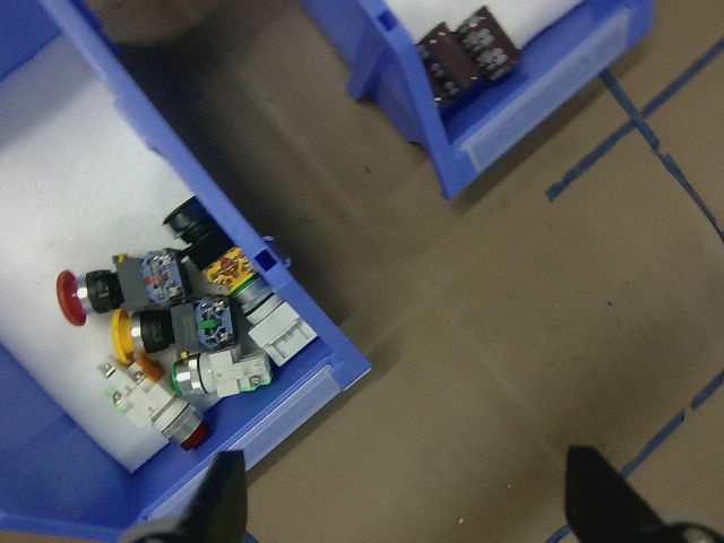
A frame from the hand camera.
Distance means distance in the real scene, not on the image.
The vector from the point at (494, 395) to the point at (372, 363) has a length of 0.108 m.
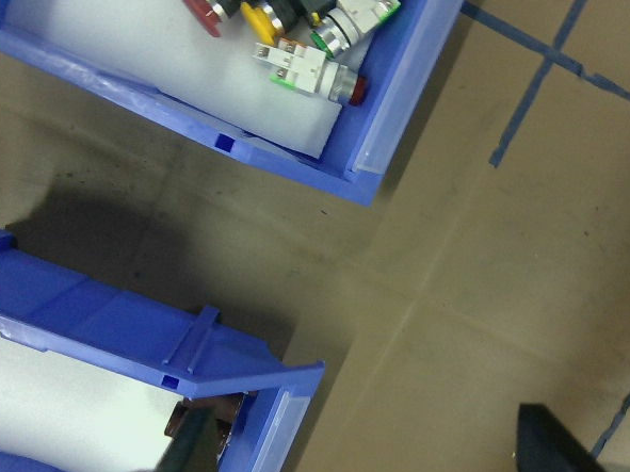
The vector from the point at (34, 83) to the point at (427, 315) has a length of 0.387 m.
